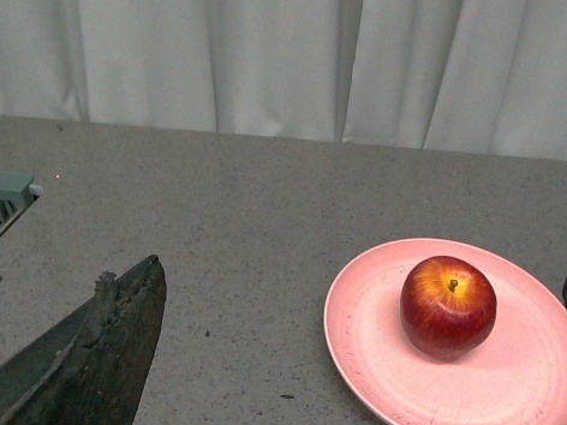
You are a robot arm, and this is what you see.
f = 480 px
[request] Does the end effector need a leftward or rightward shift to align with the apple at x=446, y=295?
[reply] right
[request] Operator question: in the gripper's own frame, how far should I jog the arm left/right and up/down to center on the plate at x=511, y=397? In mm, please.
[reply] 148 millimetres right / 276 millimetres down
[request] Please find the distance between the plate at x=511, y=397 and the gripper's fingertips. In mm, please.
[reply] 356 millimetres
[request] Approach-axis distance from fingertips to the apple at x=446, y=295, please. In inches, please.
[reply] 8.2 inches
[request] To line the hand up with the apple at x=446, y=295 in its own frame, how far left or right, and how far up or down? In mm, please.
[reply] 94 millimetres right / 201 millimetres down
